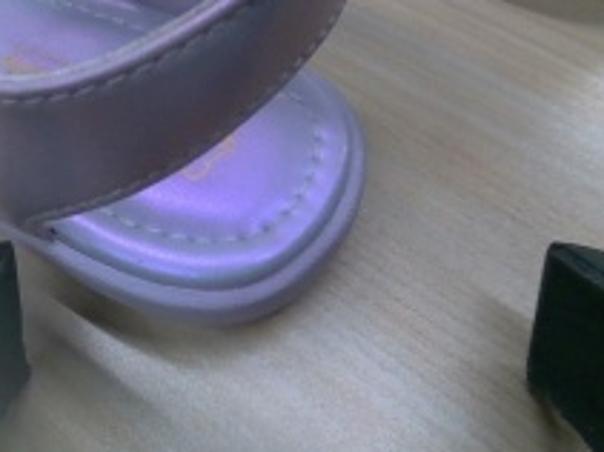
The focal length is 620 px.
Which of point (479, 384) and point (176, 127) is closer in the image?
point (176, 127)

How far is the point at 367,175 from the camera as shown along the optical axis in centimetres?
12.3

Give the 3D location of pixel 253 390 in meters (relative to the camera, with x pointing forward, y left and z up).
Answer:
(0.099, 0.008, -0.027)

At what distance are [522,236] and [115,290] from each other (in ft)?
0.242

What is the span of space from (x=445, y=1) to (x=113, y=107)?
0.109 metres

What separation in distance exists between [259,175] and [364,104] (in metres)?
0.036

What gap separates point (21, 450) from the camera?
9.0 centimetres

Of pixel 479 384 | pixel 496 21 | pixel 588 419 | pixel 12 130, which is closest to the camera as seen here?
pixel 12 130

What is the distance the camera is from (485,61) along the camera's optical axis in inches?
5.55

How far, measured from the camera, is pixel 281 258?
0.323 ft

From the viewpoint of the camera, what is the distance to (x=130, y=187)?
0.228ft

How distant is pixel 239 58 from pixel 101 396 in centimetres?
6.0

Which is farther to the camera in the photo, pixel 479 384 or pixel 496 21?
pixel 496 21

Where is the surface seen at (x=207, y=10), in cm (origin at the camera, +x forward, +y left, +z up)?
(6.0, 0.9, 2.1)

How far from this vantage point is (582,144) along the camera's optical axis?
13.2 centimetres

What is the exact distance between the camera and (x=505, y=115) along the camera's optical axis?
0.133 m

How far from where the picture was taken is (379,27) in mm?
143

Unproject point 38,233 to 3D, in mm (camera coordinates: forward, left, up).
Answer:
(96, 43, -1)

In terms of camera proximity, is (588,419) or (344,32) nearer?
(588,419)

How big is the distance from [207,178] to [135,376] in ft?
0.114

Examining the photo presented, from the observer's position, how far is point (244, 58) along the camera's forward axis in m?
0.065

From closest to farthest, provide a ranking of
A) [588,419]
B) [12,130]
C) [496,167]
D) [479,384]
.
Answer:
[12,130], [588,419], [479,384], [496,167]

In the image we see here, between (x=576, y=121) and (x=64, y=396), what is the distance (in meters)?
0.112
